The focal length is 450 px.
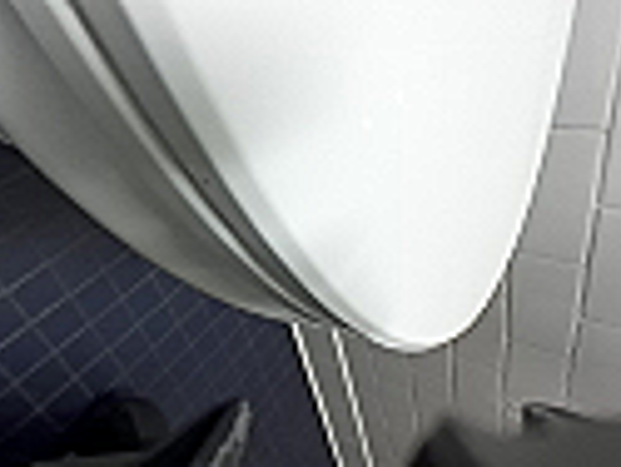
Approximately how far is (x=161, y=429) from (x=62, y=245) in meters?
0.265

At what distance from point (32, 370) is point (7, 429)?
0.074 m

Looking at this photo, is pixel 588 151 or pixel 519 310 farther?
pixel 519 310

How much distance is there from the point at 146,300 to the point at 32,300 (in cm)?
15.6

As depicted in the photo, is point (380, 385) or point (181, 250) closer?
point (181, 250)

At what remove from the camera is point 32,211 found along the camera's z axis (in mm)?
499

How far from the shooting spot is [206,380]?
29.67 inches

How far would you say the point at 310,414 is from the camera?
1033mm

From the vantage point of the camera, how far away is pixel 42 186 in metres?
0.503

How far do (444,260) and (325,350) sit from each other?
710 millimetres

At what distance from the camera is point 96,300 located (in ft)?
1.894

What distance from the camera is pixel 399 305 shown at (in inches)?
7.38

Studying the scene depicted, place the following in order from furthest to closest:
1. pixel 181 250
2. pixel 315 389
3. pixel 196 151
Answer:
pixel 315 389
pixel 181 250
pixel 196 151

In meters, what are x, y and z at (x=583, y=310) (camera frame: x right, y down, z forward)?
(0.263, 0.074, 0.433)

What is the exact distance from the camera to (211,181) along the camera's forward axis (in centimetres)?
11.8

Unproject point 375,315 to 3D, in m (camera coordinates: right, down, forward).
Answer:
(0.025, 0.032, 0.174)

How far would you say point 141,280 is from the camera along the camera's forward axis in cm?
62.6

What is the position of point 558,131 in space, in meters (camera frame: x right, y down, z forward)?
(0.199, -0.082, 0.364)

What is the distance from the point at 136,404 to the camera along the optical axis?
0.578 m

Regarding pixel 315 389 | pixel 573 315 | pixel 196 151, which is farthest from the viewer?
pixel 315 389

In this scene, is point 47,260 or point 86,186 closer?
point 86,186

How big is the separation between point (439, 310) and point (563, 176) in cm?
23.6

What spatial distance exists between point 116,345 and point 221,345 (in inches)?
7.94
